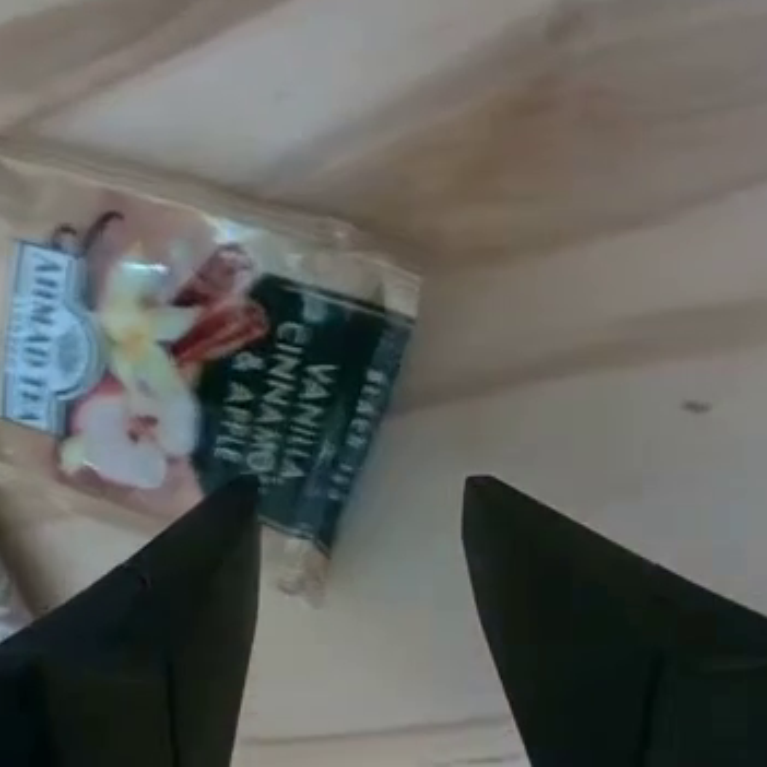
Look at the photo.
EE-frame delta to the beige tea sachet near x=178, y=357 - left: 30 mm, up: 17 mm, forward: 16 mm
